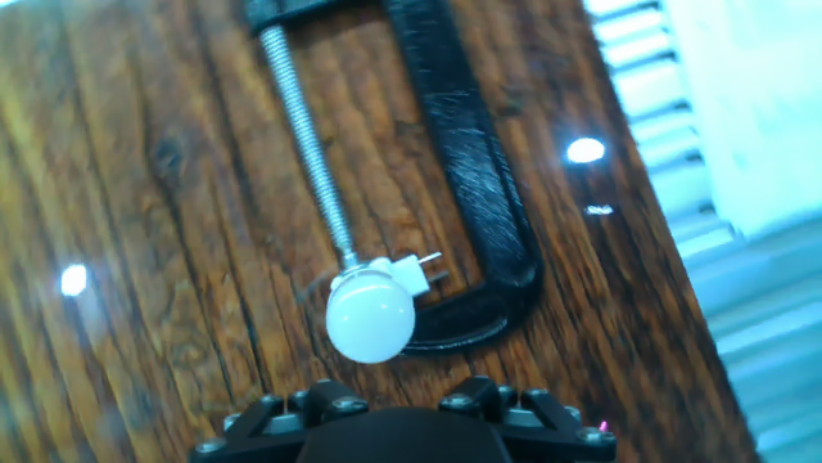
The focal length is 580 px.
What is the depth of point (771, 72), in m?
0.427
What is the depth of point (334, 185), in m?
0.417
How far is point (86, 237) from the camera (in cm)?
41.1
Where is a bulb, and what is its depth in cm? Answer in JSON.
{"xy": [369, 315], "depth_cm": 31.1}
